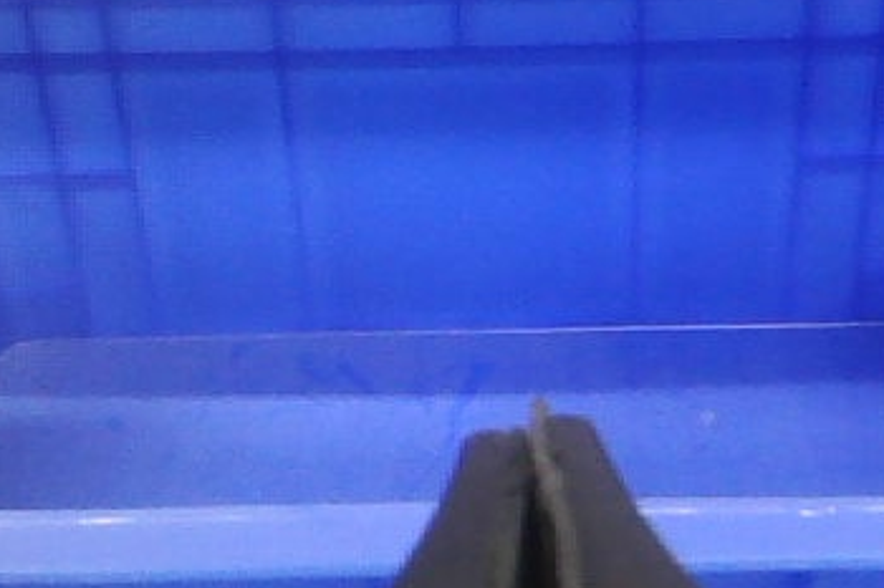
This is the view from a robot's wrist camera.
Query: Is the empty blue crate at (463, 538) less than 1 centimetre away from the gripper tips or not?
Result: nope
